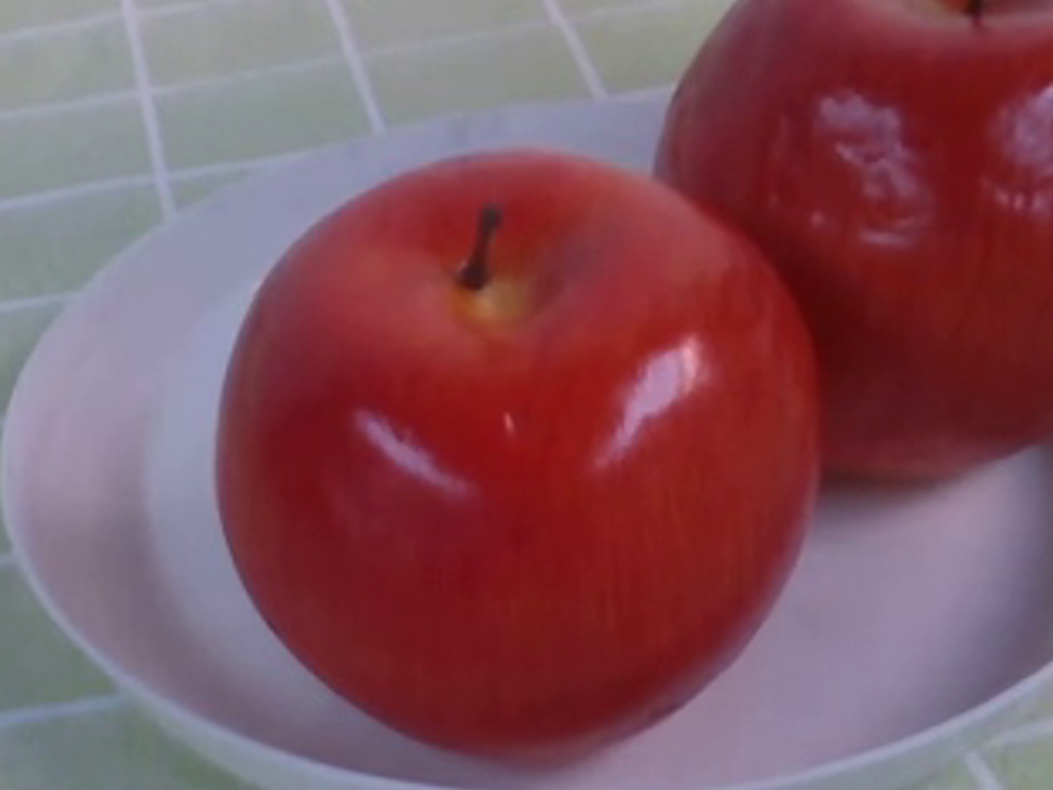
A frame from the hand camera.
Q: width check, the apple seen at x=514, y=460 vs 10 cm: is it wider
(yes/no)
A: No.
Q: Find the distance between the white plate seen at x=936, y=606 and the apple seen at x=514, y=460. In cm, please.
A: ~9.8 cm.
